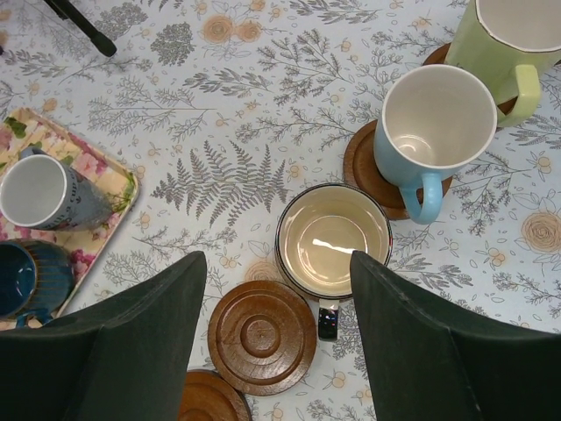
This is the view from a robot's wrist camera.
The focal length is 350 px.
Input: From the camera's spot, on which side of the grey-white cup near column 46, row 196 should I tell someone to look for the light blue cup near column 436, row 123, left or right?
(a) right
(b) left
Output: (a) right
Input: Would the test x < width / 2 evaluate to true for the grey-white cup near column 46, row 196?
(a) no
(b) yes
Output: (b) yes
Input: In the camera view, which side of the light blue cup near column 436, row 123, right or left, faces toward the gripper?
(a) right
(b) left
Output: (b) left
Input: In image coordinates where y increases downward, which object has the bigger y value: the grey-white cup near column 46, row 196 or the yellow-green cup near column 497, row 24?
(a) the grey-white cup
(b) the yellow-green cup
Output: (a) the grey-white cup
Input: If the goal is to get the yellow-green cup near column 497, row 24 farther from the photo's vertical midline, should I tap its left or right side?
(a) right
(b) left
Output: (b) left
